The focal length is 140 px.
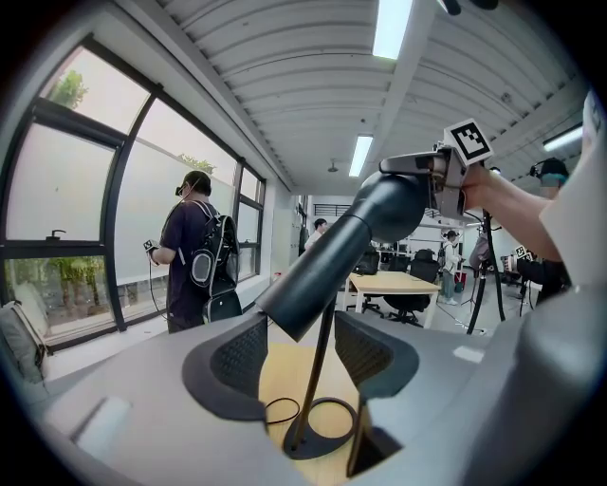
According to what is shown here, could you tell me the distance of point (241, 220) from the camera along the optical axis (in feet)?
7.998

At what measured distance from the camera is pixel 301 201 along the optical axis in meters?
5.126

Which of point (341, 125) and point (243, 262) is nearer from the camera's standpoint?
point (341, 125)

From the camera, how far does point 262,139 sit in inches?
79.69

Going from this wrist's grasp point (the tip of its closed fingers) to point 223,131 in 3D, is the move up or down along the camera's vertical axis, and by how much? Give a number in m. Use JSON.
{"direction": "up", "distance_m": 1.541}

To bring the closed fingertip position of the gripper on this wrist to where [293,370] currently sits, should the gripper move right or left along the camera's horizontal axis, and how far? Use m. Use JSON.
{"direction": "left", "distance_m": 0.038}

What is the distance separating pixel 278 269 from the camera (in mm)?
3001

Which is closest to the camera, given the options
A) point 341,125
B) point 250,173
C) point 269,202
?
point 341,125

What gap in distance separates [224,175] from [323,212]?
368.6 centimetres

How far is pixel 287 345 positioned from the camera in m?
0.529

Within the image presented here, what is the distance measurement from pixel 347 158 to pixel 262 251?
2663 millimetres

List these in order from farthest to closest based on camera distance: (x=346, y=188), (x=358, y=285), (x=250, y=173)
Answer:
(x=346, y=188) → (x=250, y=173) → (x=358, y=285)

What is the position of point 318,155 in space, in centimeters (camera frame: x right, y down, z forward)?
(31.7, -173.4, 256.1)

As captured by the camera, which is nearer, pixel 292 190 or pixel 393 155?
pixel 393 155

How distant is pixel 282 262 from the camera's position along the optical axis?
299.1cm

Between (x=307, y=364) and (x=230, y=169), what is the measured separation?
2.586 m

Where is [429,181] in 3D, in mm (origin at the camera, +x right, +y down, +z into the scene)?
(209, -101, 179)

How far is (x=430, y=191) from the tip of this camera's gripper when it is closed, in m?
0.260

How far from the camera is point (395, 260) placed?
9.877 ft

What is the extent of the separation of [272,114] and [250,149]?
64.3 cm

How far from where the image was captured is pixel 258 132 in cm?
186.9

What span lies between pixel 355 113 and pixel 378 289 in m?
2.177

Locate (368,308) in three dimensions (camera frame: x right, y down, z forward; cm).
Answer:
(113.6, 112.1, 219.9)

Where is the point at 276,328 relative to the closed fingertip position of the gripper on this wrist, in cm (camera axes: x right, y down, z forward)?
(-36.4, 114.3, 168.2)

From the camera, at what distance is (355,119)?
153.5 cm

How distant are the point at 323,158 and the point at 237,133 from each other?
1.748 meters
